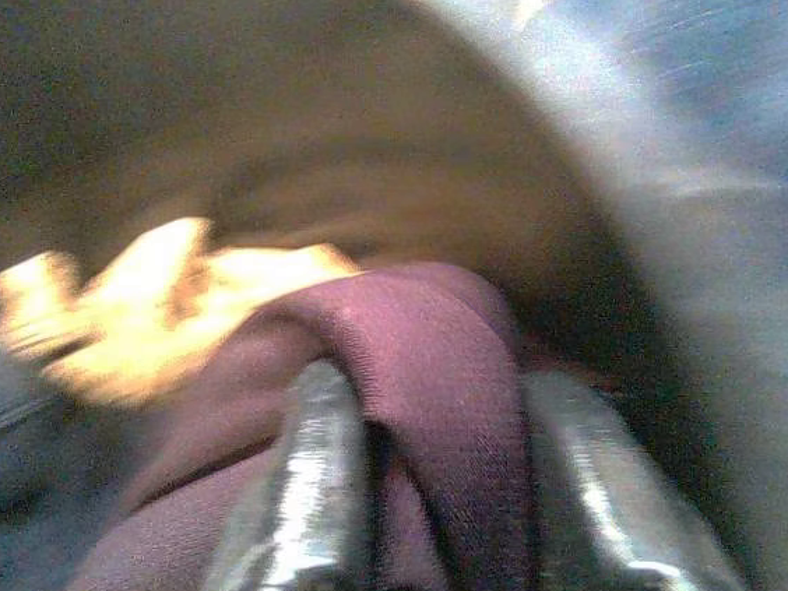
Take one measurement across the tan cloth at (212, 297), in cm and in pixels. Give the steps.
Real size ≈ 13.3 cm
Endpoints: (11, 349), (352, 262)
Apparent size = √((352 − 11)² + (349 − 262)²) = 352 px
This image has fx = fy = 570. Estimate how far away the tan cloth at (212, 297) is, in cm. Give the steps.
Depth = focal length × real size / apparent size = 570 × 13.3 / 352 = 21.5 cm
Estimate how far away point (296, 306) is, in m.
0.105
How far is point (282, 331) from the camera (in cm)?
10.5
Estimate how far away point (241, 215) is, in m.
0.234
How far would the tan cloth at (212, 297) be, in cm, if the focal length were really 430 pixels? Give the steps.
Depth = focal length × real size / apparent size = 430 × 13.3 / 352 = 16.2 cm
